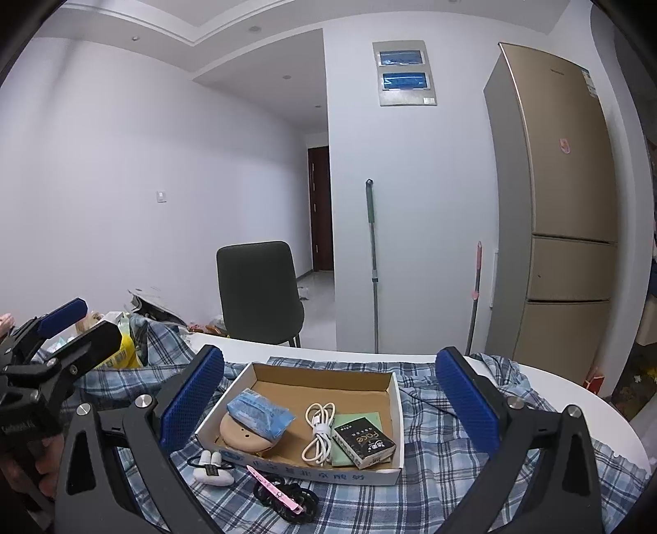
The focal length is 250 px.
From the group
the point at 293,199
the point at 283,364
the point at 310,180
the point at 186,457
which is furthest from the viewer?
the point at 310,180

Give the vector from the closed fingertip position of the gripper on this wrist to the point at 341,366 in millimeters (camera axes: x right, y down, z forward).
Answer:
(27, 138, 327)

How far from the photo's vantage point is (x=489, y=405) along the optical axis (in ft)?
0.205

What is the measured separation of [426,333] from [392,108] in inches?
52.08

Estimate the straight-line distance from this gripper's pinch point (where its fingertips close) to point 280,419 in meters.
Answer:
0.188

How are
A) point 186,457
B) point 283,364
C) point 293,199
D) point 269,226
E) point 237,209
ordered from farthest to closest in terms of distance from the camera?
point 293,199, point 269,226, point 237,209, point 283,364, point 186,457

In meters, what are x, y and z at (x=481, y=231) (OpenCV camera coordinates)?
(0.835, -0.233, 1.168)

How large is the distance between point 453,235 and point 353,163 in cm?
67.8

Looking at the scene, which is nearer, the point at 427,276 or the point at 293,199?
the point at 427,276

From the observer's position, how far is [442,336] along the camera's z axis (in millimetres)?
1368

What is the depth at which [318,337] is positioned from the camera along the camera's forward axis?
2.260m

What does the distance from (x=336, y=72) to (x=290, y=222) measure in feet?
8.427

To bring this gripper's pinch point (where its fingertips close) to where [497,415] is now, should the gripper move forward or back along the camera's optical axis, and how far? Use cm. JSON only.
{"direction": "back", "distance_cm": 7.2}

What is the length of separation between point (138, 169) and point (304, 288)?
2.690 m

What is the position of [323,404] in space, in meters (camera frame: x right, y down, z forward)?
(-0.005, 0.199, 0.351)

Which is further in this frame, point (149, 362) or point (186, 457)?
point (149, 362)

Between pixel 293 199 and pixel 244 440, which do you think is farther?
pixel 293 199

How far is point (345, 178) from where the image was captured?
1359mm

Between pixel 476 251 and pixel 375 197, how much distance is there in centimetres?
63.6

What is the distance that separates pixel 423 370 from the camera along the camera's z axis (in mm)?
422

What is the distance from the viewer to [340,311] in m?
1.548

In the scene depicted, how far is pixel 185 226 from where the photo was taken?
1834 mm

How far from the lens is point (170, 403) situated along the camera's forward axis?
0.064 metres

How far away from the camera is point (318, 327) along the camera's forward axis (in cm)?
246.2

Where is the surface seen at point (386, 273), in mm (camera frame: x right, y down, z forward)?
(335, -5, 1401)

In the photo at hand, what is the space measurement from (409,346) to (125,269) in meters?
1.936

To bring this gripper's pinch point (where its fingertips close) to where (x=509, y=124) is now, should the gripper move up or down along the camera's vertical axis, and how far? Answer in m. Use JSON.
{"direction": "up", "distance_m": 0.682}
